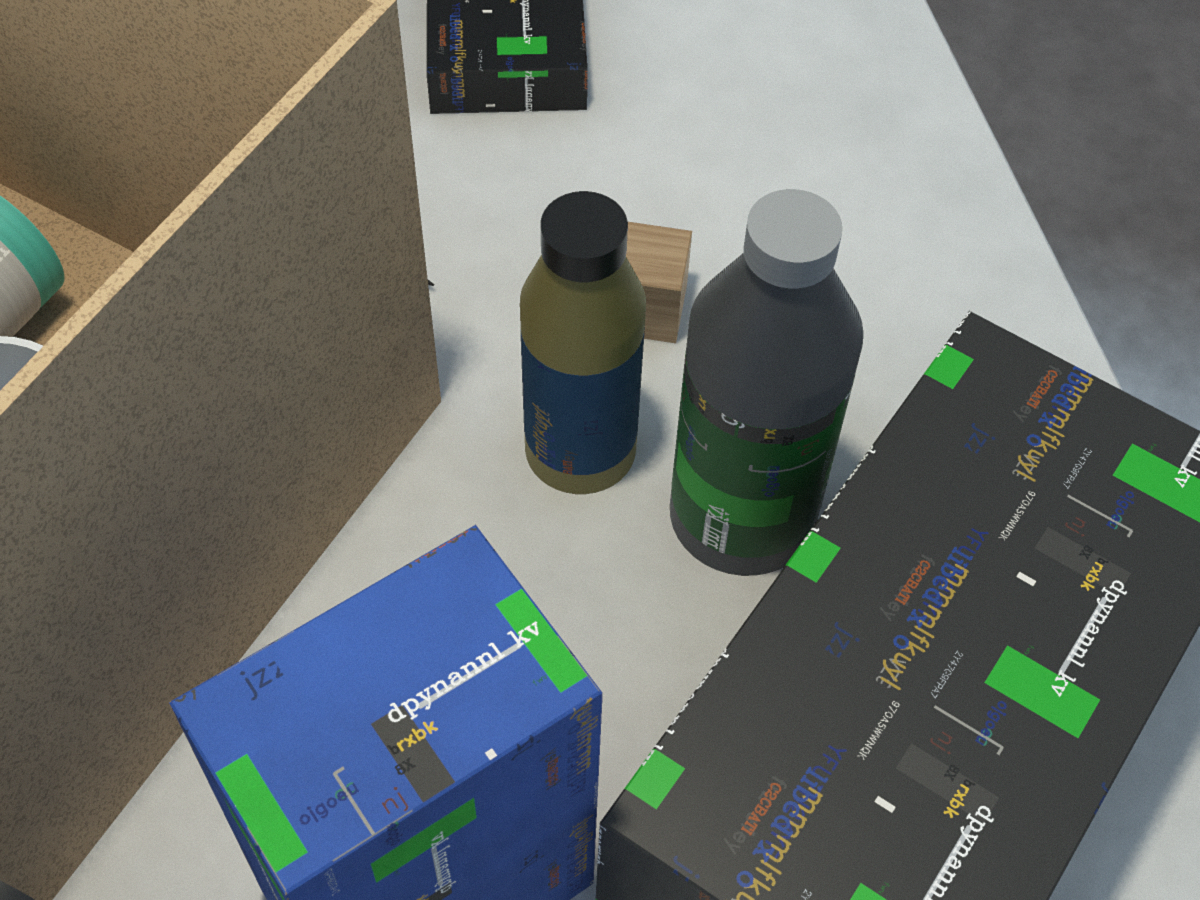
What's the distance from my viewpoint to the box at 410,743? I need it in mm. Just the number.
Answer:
436
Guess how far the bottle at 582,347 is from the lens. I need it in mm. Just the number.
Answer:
586
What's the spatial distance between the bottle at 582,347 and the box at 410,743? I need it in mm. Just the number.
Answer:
194
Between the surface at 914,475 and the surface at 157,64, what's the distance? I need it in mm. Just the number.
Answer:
310
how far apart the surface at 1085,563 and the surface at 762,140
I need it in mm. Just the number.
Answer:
299
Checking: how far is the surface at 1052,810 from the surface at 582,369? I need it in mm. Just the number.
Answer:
220
